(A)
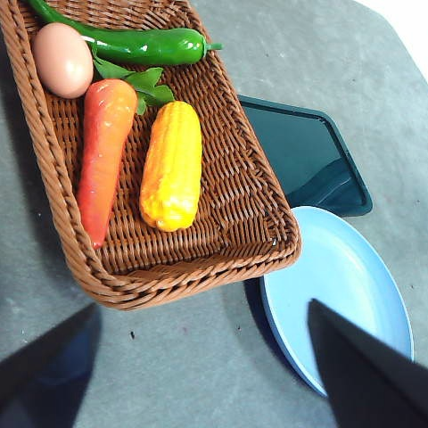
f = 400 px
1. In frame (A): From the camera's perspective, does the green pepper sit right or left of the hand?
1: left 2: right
1
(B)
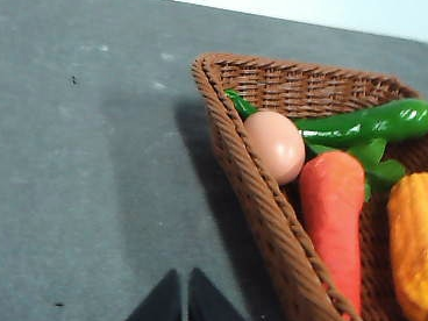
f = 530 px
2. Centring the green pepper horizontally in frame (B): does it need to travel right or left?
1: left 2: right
1
